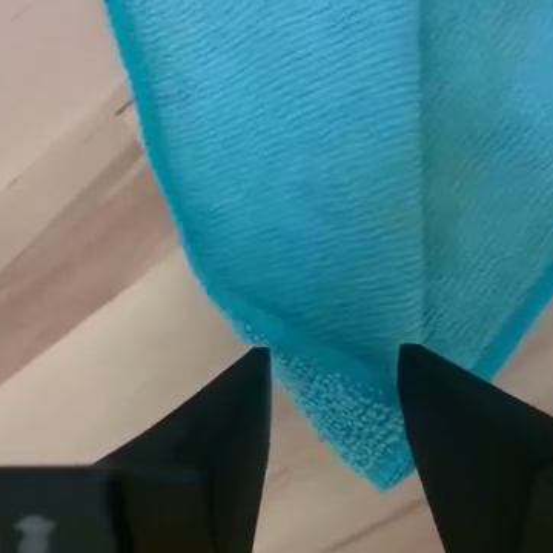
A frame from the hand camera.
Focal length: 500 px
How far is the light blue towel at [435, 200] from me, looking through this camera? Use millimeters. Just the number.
119
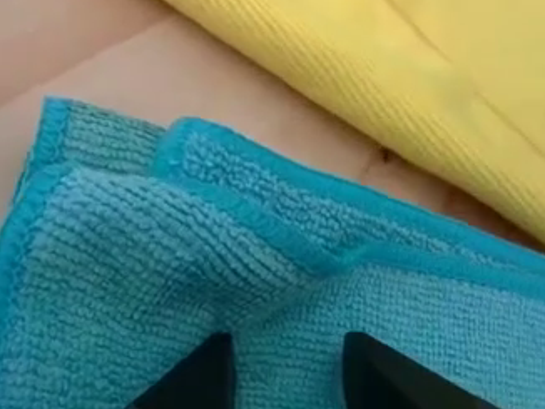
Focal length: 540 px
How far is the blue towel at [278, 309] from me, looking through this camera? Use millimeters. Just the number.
112
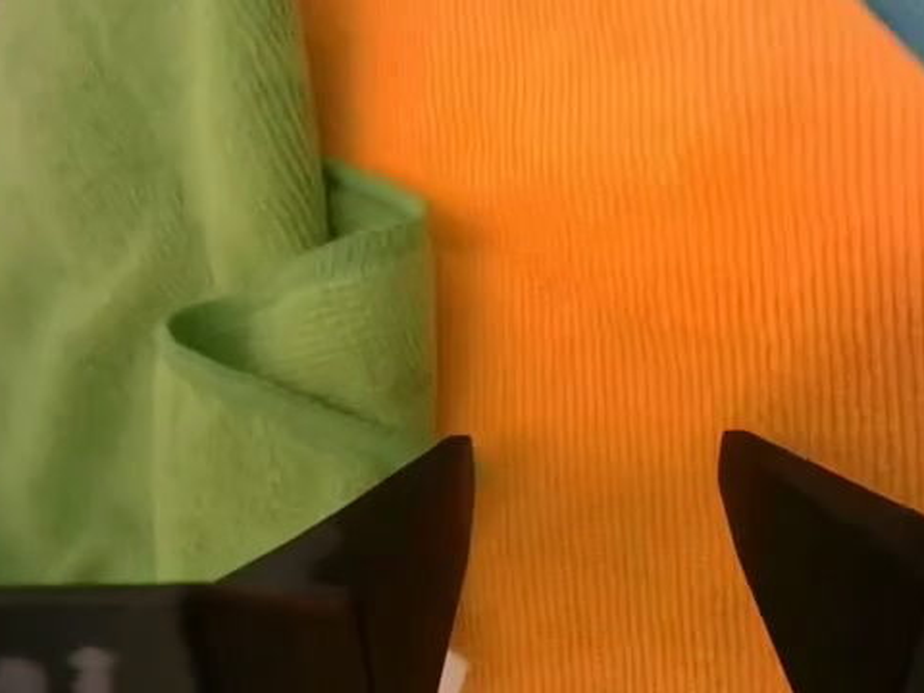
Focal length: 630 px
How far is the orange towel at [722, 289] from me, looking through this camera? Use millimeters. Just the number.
112
